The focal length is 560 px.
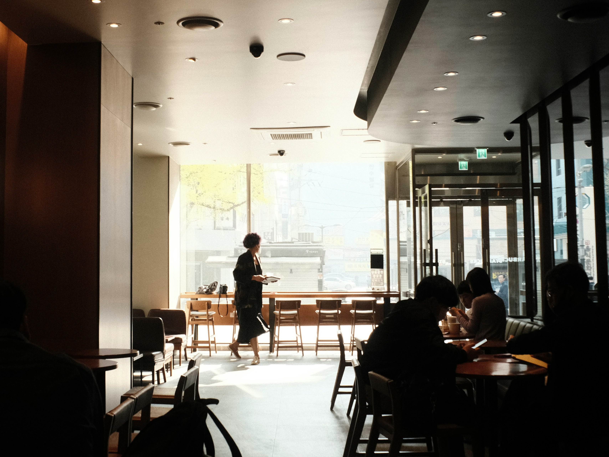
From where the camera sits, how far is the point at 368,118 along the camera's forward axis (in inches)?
259

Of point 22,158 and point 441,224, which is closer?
point 22,158

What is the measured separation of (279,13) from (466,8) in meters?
1.37

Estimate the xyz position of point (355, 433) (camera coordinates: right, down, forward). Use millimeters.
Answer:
(318, 1287, 3511)

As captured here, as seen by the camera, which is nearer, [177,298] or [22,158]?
[22,158]

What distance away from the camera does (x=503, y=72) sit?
14.6ft

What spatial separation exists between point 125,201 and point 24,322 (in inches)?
129

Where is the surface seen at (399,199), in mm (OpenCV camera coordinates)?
(1788, -540, 10487)

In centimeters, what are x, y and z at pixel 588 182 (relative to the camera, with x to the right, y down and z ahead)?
(229, -37, 454)

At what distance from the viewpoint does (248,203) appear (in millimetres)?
10884

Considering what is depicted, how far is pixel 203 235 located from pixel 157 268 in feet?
4.64

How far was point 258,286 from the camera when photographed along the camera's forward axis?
27.0 ft

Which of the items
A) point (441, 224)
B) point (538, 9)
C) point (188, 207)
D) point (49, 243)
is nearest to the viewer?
point (538, 9)

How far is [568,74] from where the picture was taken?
14.9ft

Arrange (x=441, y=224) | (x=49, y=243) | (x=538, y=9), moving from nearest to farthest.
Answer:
(x=538, y=9), (x=49, y=243), (x=441, y=224)

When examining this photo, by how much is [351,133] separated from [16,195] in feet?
15.4

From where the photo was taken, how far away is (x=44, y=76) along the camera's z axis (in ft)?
14.7

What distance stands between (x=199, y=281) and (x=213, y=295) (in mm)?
882

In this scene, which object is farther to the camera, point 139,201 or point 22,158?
point 139,201

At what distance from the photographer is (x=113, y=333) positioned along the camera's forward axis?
4.66 metres

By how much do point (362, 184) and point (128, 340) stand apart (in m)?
6.84

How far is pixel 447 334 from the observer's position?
5269mm

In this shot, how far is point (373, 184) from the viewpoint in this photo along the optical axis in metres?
11.0
